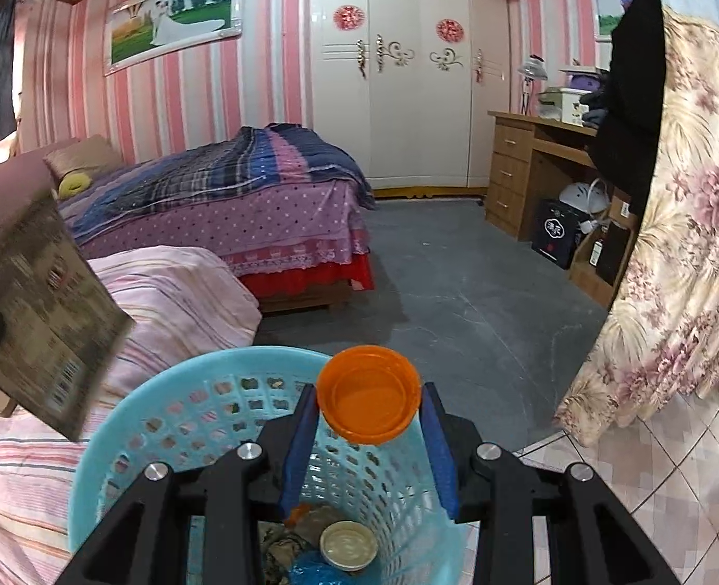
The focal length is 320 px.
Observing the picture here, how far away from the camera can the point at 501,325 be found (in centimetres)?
105.8

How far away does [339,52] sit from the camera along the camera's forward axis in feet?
5.689

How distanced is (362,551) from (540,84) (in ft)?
8.492

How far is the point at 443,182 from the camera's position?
238.1cm

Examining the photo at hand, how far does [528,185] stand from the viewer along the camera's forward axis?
1.531 metres

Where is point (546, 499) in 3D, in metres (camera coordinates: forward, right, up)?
(0.058, 0.047, -0.051)

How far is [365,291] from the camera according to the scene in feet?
4.131

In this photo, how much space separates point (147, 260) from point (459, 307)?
1.030 meters

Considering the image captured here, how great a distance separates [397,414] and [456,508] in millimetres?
49

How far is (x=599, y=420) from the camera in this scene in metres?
0.509

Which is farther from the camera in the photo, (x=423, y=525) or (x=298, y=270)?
(x=298, y=270)

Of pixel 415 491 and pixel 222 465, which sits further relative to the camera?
pixel 415 491

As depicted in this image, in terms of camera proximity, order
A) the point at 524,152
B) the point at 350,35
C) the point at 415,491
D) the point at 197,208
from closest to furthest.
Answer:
the point at 415,491
the point at 197,208
the point at 524,152
the point at 350,35

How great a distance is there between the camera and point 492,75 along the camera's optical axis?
1969 mm

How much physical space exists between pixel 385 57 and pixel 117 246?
203.3cm

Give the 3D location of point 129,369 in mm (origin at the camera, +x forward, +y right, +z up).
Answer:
(244, -222, -70)

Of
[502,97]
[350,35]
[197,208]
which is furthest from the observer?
[502,97]

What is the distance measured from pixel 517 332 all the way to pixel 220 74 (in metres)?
2.852

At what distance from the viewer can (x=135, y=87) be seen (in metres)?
1.875

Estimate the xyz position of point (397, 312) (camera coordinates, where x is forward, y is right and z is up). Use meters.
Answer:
(1.141, 0.135, -0.071)

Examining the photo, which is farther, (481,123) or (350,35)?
(481,123)

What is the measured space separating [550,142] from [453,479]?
1.746 metres

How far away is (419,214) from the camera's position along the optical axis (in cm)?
206.8
